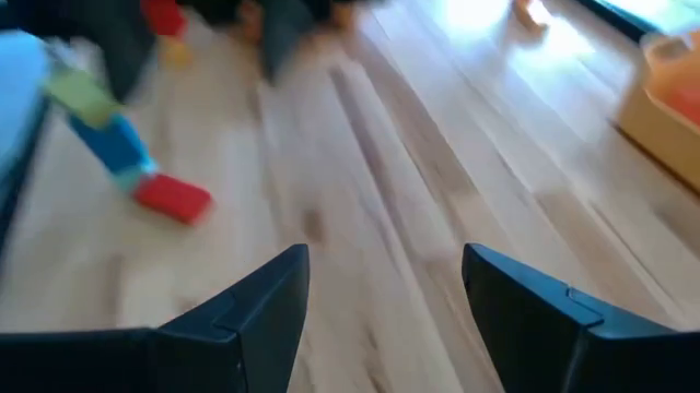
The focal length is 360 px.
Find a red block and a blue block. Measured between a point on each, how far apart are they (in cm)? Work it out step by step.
Red block: at (176, 198), depth ≈ 30.8 cm
Blue block: at (115, 143), depth ≈ 28.3 cm
Gap in the image plane ≈ 5.7 cm
Depth gap = 30.8 - 28.3 = 2.5 cm
Distance = sqrt(gap in the image plane^2 + depth gap^2) = sqrt(5.7^2 + 2.5^2) = 6.2 cm
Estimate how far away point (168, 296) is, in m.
0.271
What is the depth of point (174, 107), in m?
0.404
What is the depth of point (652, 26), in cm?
46.9
